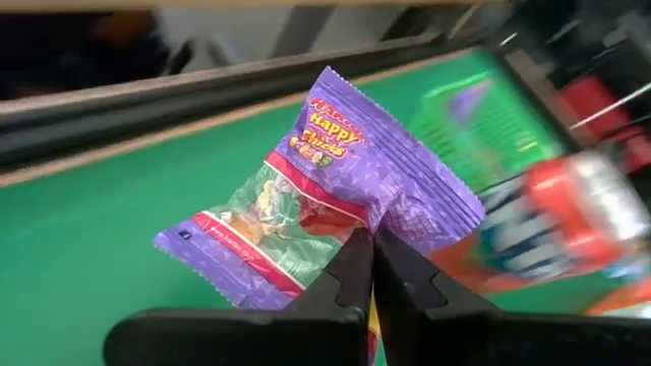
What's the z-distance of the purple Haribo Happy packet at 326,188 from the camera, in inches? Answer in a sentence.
The estimated depth of the purple Haribo Happy packet at 326,188 from the camera is 4.3 in.
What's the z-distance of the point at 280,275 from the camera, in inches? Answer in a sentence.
The estimated depth of the point at 280,275 from the camera is 4.3 in.
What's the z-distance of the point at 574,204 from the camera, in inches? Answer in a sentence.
The estimated depth of the point at 574,204 from the camera is 6.2 in.
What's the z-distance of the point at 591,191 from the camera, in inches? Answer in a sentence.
The estimated depth of the point at 591,191 from the camera is 6.2 in.
